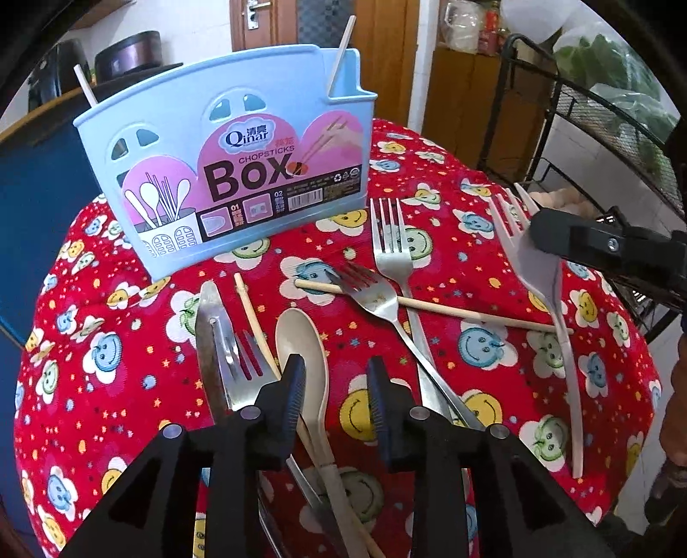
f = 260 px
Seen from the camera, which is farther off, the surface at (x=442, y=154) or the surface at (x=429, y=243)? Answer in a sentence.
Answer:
In terms of distance to the camera, between the surface at (x=442, y=154) and the surface at (x=429, y=243) the larger belongs to the surface at (x=442, y=154).
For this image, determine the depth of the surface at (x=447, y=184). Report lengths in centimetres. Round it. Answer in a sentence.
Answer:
The scene depth at the surface at (x=447, y=184) is 26 cm.
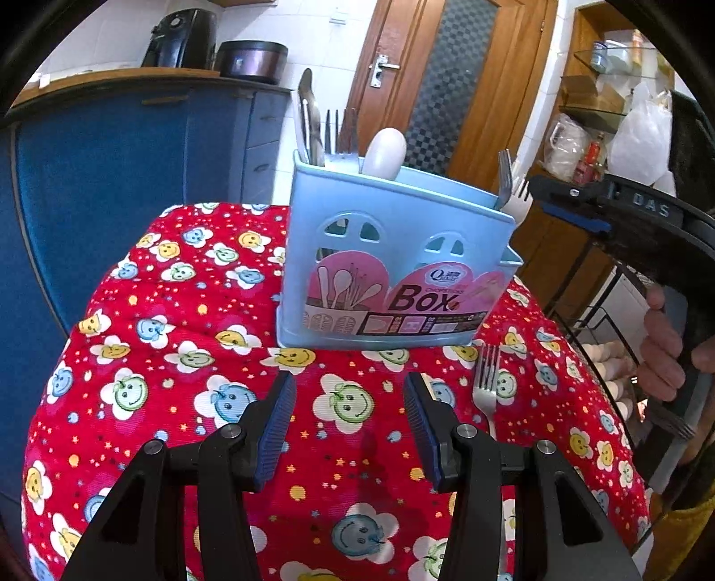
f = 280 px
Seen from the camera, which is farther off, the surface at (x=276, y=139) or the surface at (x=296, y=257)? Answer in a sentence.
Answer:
In terms of distance to the camera, between the surface at (x=276, y=139) and the surface at (x=296, y=257) the larger belongs to the surface at (x=276, y=139).
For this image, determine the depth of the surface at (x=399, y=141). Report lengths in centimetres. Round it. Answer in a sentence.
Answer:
The scene depth at the surface at (x=399, y=141) is 17 cm.
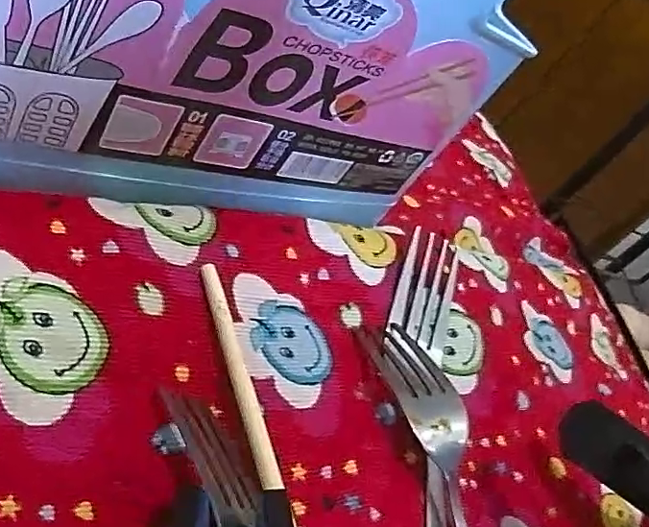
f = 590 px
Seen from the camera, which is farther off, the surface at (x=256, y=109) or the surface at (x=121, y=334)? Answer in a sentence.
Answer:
In terms of distance to the camera, between the surface at (x=256, y=109) and the surface at (x=121, y=334) the larger belongs to the surface at (x=256, y=109).
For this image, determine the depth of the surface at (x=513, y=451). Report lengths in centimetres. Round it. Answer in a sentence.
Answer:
The scene depth at the surface at (x=513, y=451) is 20 cm.
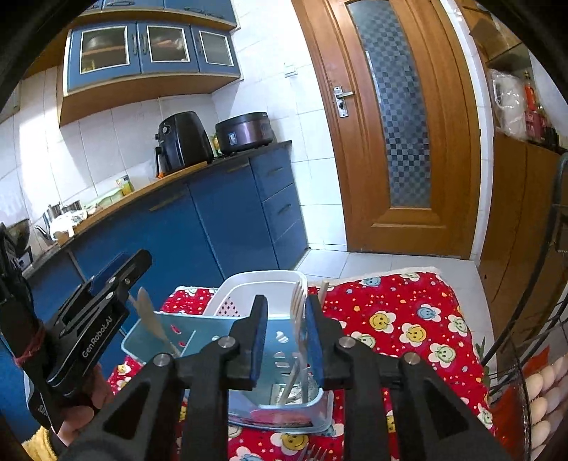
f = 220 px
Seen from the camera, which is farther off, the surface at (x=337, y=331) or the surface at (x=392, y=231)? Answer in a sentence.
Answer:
In terms of distance to the camera, between the surface at (x=337, y=331) and the surface at (x=392, y=231) the larger belongs to the surface at (x=392, y=231).
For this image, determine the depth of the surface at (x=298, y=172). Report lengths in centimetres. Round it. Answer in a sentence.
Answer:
The scene depth at the surface at (x=298, y=172) is 134 cm.
